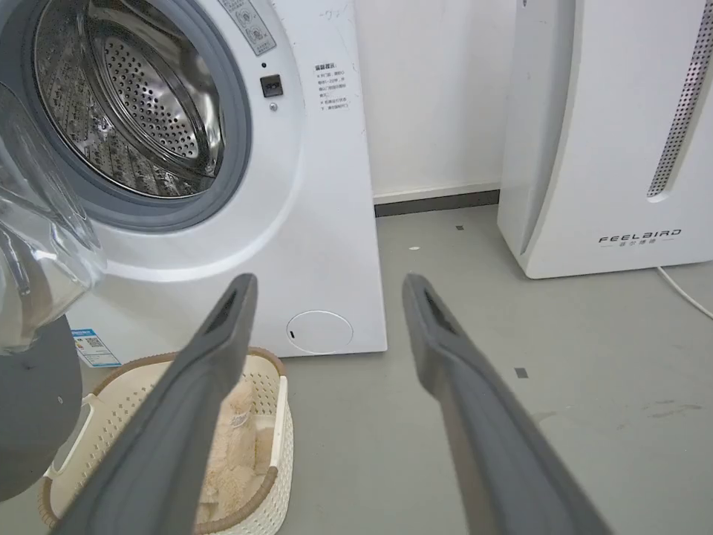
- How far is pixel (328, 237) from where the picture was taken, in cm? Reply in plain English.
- Along the camera's viewing axis, pixel (328, 237) is 50.4 cm out.
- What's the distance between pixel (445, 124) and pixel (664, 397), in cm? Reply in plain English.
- The actual distance between pixel (445, 124) and pixel (664, 397) is close to 68.4 cm.
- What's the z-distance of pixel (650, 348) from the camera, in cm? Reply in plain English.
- The camera sees pixel (650, 348) at a depth of 63.8 cm.
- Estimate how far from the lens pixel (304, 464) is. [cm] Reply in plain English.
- The camera sees pixel (304, 464) at a depth of 54.3 cm.
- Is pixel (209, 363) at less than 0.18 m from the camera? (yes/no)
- yes
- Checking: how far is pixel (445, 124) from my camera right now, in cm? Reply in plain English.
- Pixel (445, 124) appears at a camera distance of 90.8 cm.
